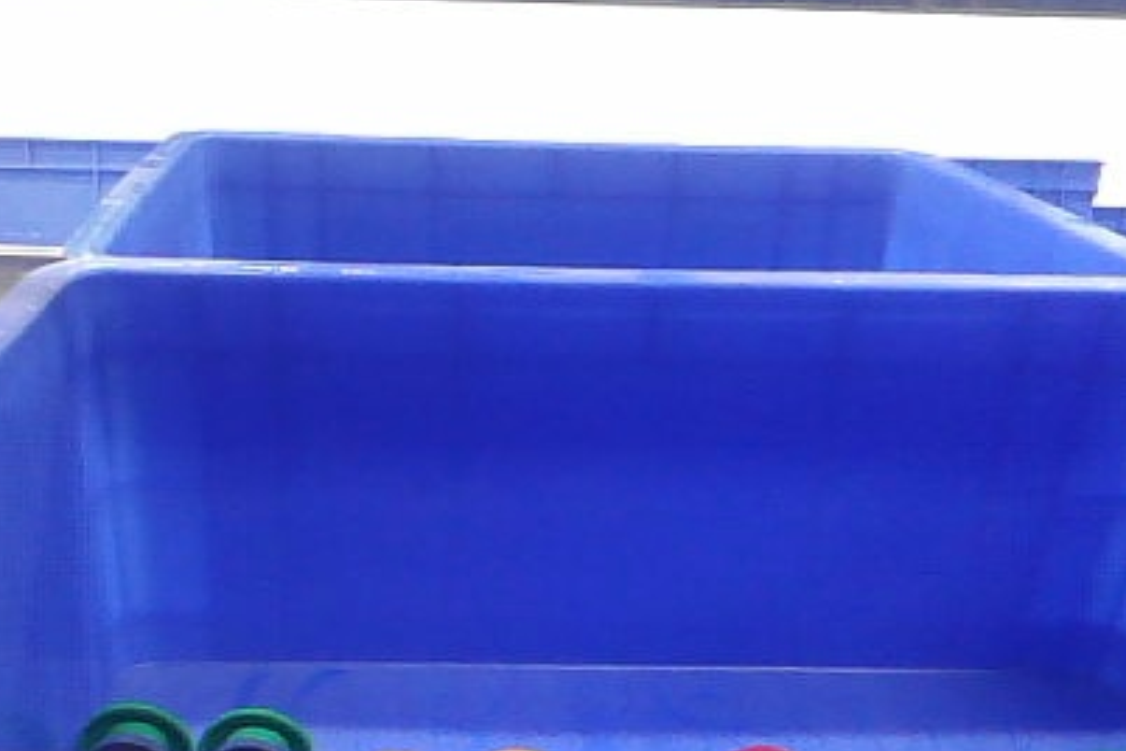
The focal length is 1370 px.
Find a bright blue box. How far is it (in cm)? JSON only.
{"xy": [233, 197], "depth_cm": 78.5}
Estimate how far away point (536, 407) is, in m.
0.502
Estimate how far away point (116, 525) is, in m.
0.509
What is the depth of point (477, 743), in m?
0.503
